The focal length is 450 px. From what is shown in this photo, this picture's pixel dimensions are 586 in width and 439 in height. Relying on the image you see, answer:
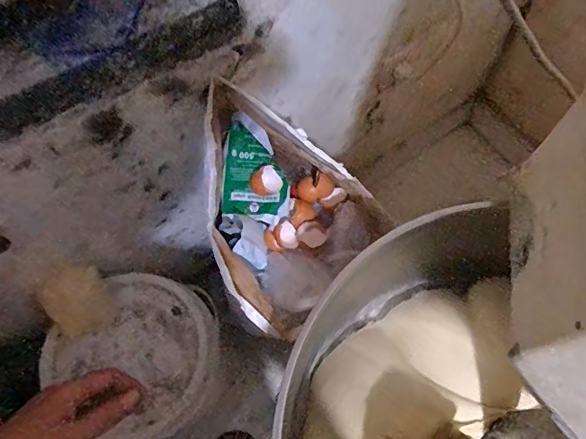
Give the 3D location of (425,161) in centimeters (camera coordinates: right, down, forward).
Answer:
(38.9, -17.0, 132.3)

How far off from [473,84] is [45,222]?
107.3 centimetres

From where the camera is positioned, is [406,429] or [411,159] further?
[411,159]

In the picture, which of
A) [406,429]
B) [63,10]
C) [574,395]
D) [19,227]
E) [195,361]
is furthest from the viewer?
[195,361]

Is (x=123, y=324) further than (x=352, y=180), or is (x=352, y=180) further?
(x=123, y=324)

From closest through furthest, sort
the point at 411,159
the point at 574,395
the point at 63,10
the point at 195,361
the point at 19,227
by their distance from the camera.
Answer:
the point at 574,395, the point at 63,10, the point at 19,227, the point at 195,361, the point at 411,159

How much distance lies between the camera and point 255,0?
1.942 ft

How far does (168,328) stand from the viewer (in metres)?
0.847

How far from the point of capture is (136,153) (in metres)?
0.685

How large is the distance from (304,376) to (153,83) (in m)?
0.441

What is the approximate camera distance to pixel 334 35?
754 millimetres

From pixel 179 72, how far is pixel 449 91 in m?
0.804

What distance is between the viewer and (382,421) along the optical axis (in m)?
0.524

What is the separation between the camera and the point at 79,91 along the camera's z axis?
569 millimetres

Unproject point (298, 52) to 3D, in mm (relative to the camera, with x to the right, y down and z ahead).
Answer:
(9, -267, 735)

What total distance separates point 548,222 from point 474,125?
110.6cm

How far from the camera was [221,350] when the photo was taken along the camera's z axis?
835 mm

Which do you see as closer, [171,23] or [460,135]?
[171,23]

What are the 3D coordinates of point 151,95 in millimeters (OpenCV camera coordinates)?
(-188, -165, 616)

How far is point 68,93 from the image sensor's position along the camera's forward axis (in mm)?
563

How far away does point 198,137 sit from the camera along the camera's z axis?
747mm

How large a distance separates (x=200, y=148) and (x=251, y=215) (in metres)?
0.194

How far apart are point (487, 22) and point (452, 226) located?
1.995ft
